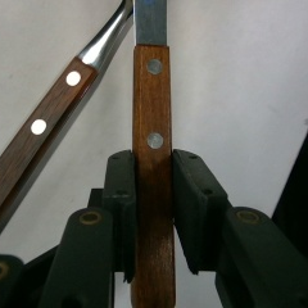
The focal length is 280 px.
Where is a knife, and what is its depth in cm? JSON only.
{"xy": [153, 129], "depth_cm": 8.8}
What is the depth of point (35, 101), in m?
0.13
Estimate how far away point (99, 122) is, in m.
0.13
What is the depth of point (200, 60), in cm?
14.2
